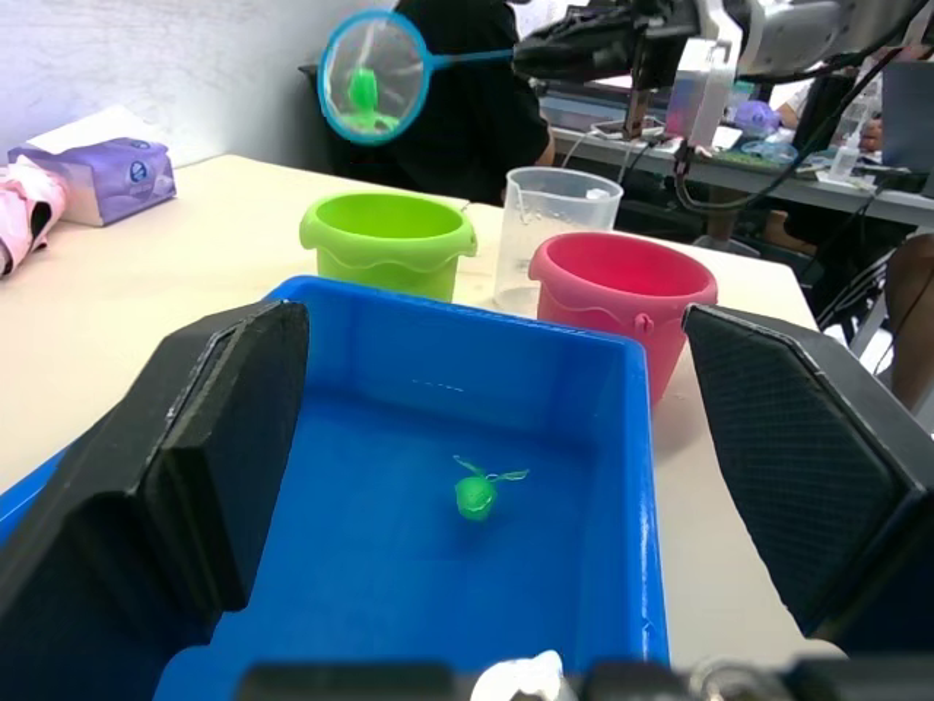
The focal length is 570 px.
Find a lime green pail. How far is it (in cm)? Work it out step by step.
Position in the image: (406, 254)
Opposite edges: (302, 222), (464, 255)
Apparent span = √((464 − 302)² + (255 − 222)²) = 165 px
Physical span ≈ 10.4 cm
Depth = focal length × physical span ÷ apparent span = 570 × 10.4 ÷ 165 = 35.9 cm
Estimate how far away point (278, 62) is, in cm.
86.0
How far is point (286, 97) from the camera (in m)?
0.890
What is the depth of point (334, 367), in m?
0.315
